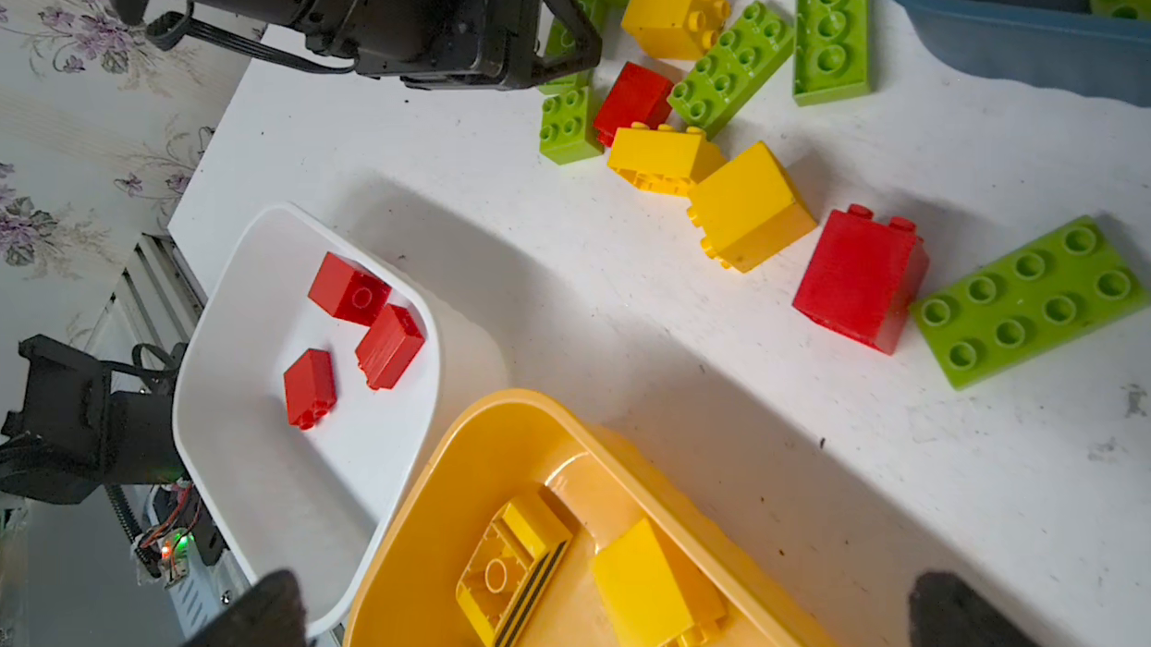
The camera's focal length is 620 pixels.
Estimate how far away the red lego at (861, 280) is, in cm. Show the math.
True size ≈ 4.1 cm
Edges: (840, 333), (886, 222)
Apparent size = √((886 − 840)² + (333 − 222)²) = 120 px
Distance from the camera = focal length × true size / apparent size = 620 × 4.1 / 120 = 21.2 cm
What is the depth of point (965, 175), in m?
0.242
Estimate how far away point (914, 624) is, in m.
0.094
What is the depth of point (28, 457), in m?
0.377
